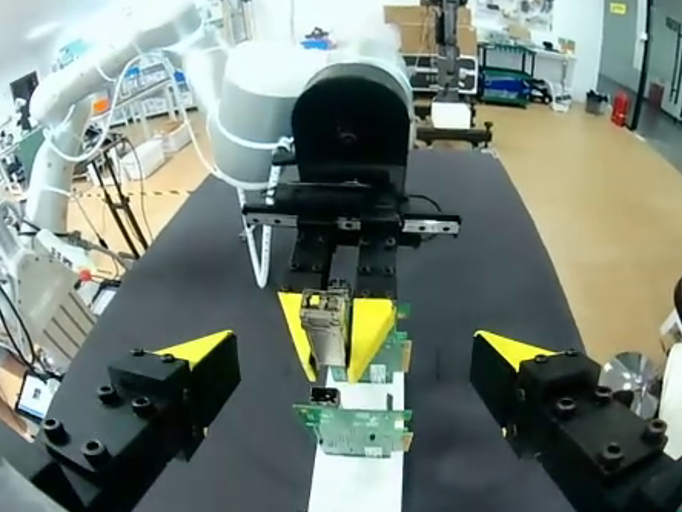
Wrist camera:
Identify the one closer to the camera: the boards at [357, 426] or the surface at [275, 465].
It looks like the boards at [357, 426] is nearer.
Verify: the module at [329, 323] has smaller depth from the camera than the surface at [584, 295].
yep
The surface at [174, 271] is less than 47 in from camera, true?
yep
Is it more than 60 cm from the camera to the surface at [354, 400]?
nope
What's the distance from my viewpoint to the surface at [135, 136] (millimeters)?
3434 mm from the camera.
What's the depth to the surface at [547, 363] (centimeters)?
Looks like 7 cm.
